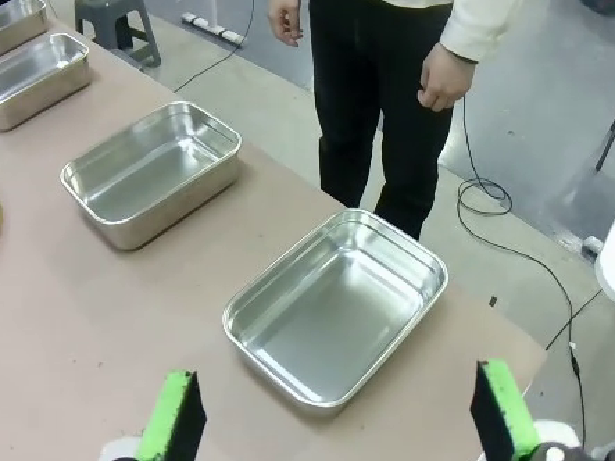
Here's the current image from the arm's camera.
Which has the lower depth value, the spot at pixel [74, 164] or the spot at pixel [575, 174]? I'd say the spot at pixel [74, 164].
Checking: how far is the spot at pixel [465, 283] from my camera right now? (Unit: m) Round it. 1.6 m or so.
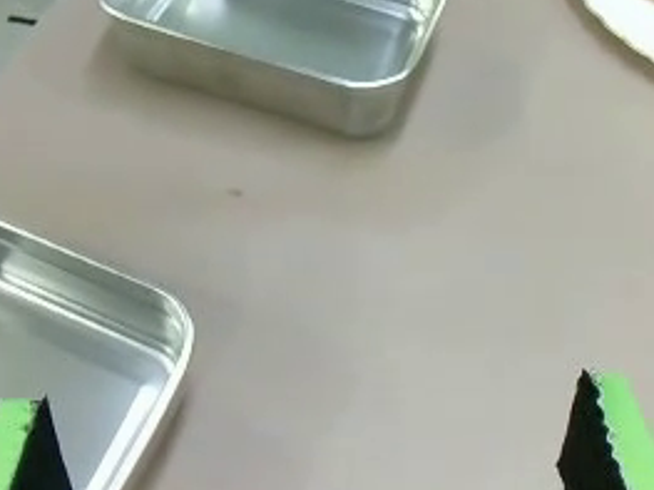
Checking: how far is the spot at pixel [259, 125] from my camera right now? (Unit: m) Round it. 0.5 m or so.
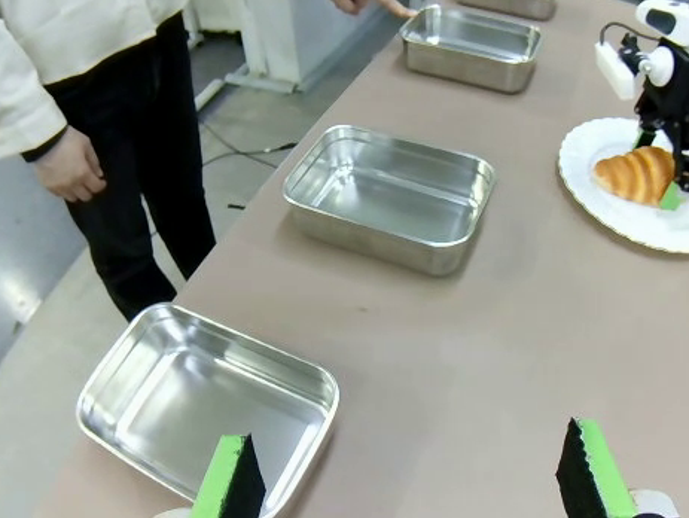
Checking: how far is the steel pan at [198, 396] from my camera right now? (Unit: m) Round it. 0.4 m or so.
